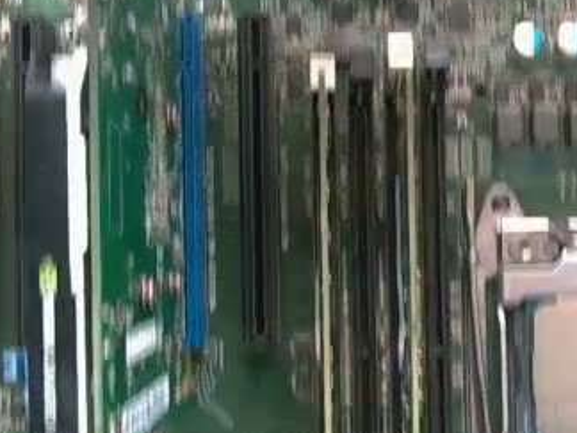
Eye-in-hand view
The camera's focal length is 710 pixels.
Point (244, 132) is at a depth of 19.8 cm.
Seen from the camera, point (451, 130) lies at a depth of 19.7 cm.
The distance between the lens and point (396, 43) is 18.1 cm.
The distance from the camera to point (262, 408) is 20.0 cm.
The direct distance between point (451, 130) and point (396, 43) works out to 3.1 cm.
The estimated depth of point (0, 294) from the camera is 20.6 cm.
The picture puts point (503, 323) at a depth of 19.0 cm.
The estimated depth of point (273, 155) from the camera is 19.8 cm.
